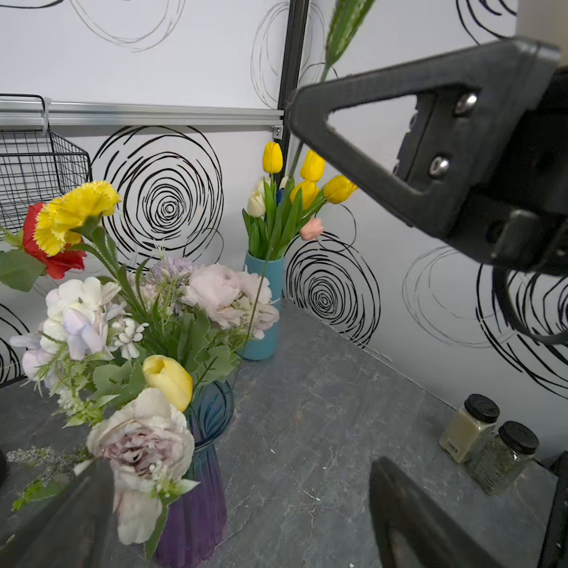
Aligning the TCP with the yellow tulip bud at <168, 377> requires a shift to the left.
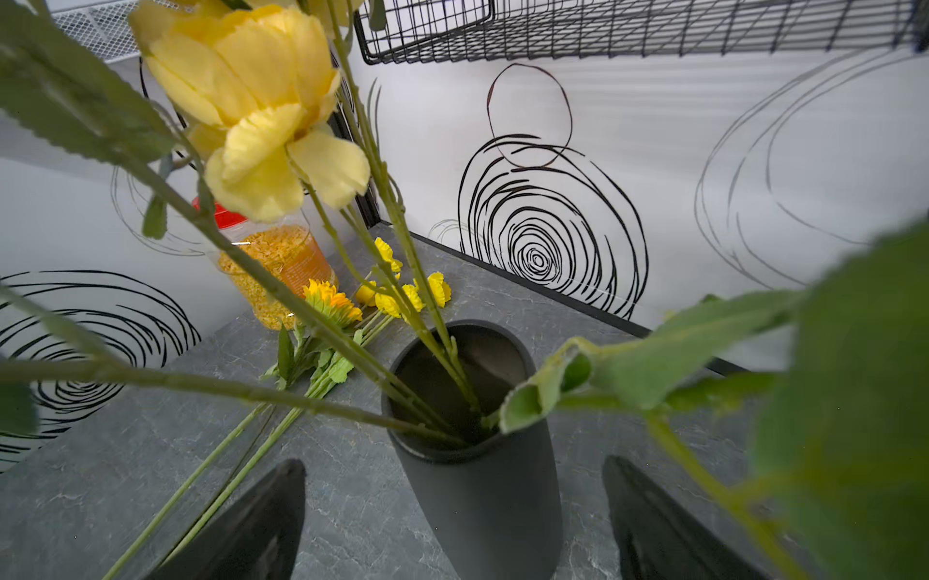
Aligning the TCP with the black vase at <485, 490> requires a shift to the right.
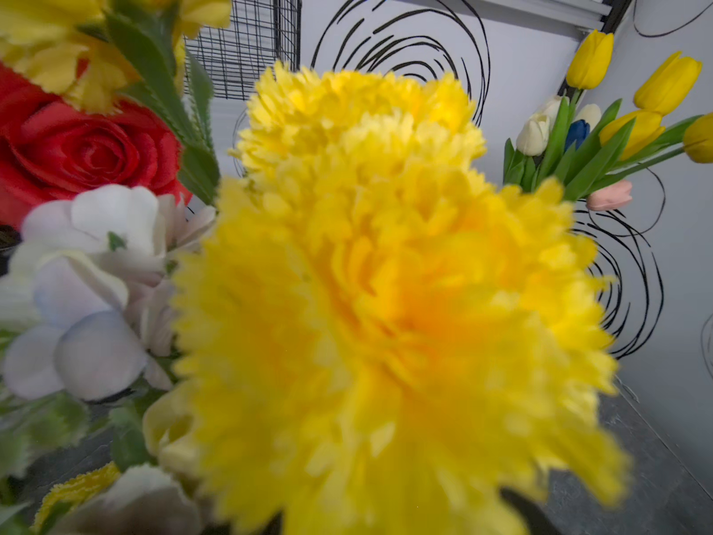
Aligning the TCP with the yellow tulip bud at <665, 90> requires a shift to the right.
